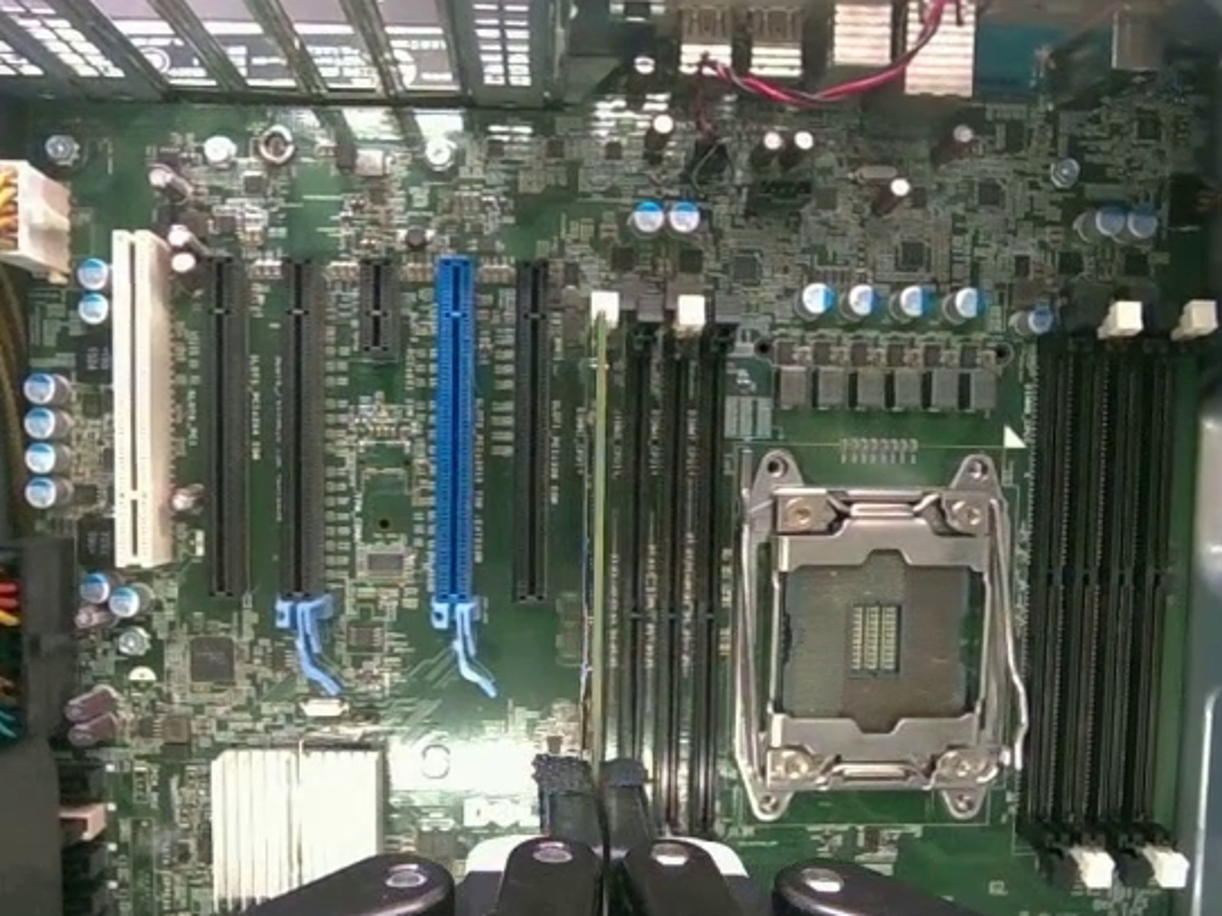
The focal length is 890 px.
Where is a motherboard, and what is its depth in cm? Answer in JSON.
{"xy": [685, 437], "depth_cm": 24.1}
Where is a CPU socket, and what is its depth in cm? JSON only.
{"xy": [876, 669], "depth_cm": 24.4}
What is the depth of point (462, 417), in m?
0.23
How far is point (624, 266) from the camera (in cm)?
23.9
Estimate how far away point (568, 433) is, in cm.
24.2
